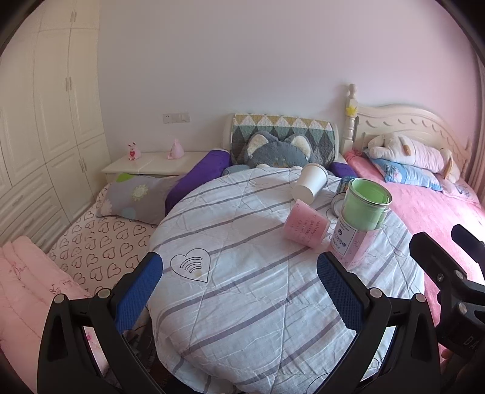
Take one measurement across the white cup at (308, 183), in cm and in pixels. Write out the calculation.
Real span ≈ 5.9 cm
Edges: (298, 177), (321, 190)
Span in pixels = √((321 − 298)² + (190 − 177)²) = 26 px
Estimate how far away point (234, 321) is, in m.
0.190
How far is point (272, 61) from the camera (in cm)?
99.5
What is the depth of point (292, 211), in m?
0.284
